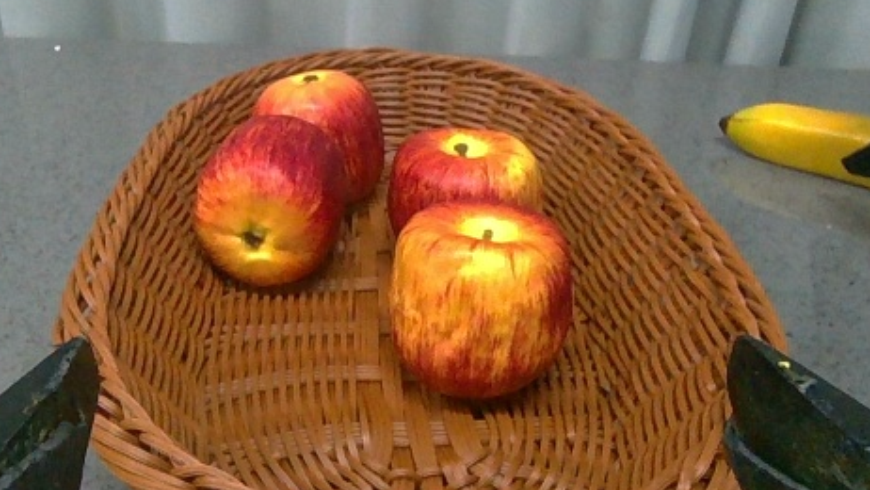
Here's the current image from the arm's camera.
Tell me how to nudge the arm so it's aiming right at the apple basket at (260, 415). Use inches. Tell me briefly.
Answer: Adjust 1.4 inches to the left and 5.5 inches down.
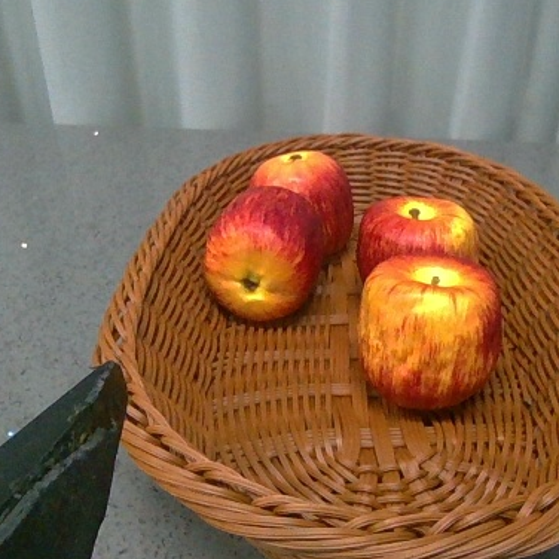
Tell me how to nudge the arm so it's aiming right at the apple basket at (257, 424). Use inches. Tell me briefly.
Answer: Adjust 1.3 inches to the left and 5.6 inches down.
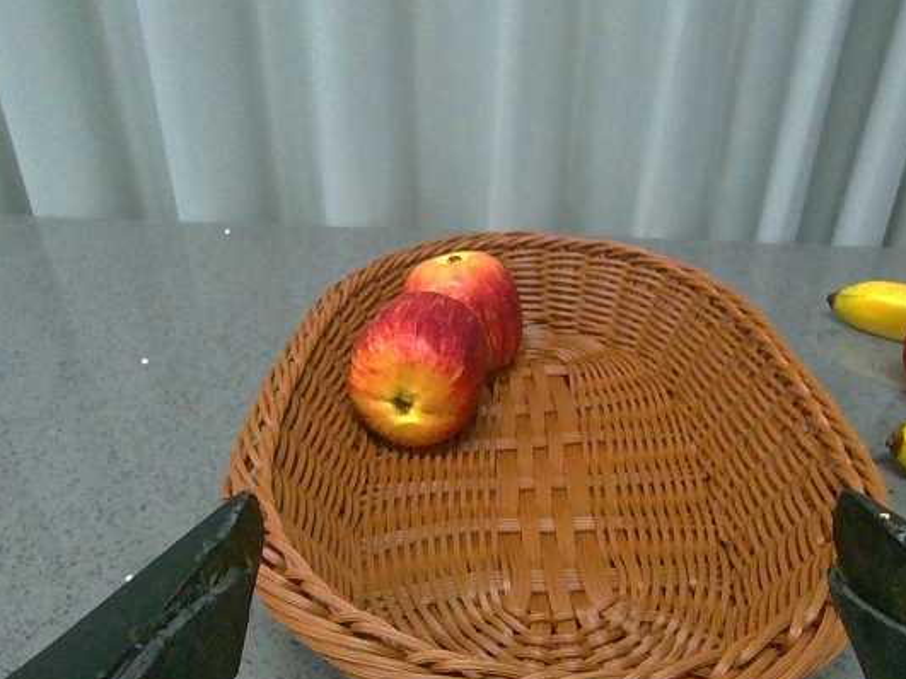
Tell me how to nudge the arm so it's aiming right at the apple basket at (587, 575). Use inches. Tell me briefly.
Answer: Adjust 1.4 inches to the right and 5.5 inches down.
